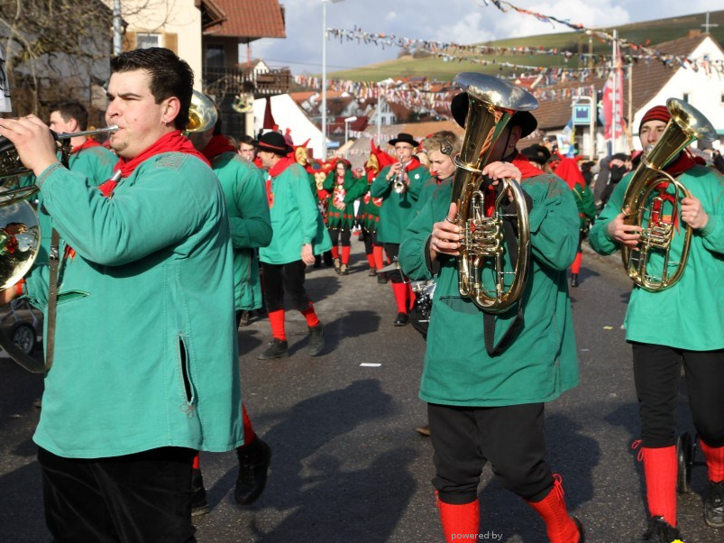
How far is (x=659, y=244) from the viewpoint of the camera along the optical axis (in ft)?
14.9

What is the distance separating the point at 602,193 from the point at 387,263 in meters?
7.96

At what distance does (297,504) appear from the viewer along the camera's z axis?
5239 mm

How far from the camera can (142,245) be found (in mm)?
2853

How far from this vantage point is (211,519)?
5037 millimetres

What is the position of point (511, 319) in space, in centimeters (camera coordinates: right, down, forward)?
(50, 16, 366)

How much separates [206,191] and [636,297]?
93.2 inches

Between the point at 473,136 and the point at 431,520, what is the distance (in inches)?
85.0

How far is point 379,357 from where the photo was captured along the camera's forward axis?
9.29 metres

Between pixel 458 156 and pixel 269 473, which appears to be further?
pixel 269 473

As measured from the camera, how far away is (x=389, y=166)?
37.9 feet

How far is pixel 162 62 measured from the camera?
10.1ft

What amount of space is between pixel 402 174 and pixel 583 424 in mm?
4763

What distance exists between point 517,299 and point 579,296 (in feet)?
33.3

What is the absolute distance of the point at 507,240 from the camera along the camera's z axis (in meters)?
3.62

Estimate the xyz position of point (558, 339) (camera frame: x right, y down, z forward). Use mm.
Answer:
(688, 238, 3822)

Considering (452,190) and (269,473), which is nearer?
(452,190)

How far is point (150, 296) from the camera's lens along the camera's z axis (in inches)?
117

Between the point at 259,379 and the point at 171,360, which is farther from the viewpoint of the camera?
the point at 259,379

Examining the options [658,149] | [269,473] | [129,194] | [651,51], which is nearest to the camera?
[129,194]

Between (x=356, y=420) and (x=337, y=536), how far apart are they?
215 cm

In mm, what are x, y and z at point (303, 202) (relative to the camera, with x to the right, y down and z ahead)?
(-488, -575, 9122)

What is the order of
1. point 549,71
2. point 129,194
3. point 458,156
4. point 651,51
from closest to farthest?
1. point 129,194
2. point 458,156
3. point 651,51
4. point 549,71
